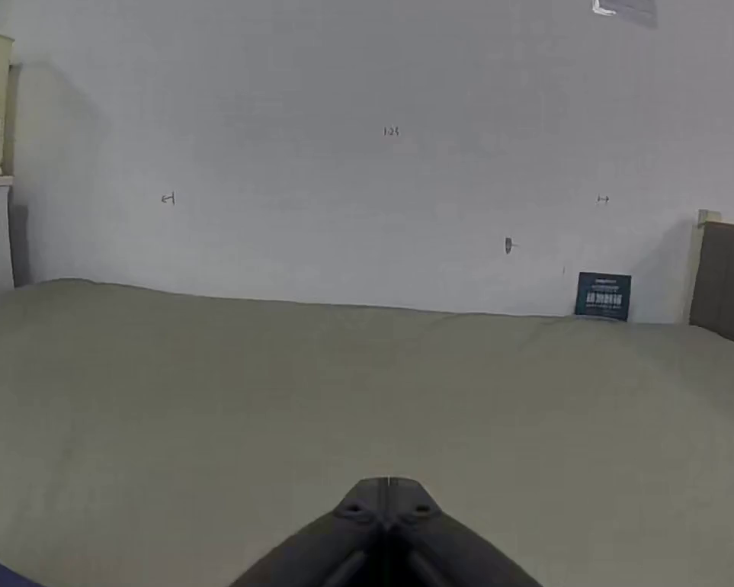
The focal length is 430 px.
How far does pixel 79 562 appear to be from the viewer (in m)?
0.26

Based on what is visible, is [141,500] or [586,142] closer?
[141,500]

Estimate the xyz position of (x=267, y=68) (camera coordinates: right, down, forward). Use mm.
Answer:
(-280, -614, 1067)

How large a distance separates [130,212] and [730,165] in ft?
6.15

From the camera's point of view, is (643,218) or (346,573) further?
(643,218)

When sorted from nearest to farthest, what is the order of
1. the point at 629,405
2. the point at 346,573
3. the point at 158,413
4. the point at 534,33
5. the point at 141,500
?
the point at 346,573 → the point at 141,500 → the point at 158,413 → the point at 629,405 → the point at 534,33

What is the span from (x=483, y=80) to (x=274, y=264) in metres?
0.76

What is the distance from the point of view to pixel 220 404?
0.56 m

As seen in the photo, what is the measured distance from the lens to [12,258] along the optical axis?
1.19 meters

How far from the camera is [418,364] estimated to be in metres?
0.73

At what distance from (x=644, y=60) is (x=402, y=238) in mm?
905

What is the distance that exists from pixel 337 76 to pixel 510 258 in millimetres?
677

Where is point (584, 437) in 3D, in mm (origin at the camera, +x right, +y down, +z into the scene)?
(280, 188, 496)

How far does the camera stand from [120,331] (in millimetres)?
803

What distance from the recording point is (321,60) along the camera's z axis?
3.458 ft

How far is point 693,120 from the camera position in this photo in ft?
3.24

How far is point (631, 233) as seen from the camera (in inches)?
42.70

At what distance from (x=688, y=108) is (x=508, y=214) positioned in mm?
690

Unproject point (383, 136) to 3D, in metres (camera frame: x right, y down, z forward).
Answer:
(0.039, -0.413, 1.088)

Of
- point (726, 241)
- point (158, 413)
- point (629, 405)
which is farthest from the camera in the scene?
point (726, 241)

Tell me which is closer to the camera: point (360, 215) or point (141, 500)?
point (141, 500)

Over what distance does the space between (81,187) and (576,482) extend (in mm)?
1486

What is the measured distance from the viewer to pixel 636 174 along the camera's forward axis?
104.7 centimetres
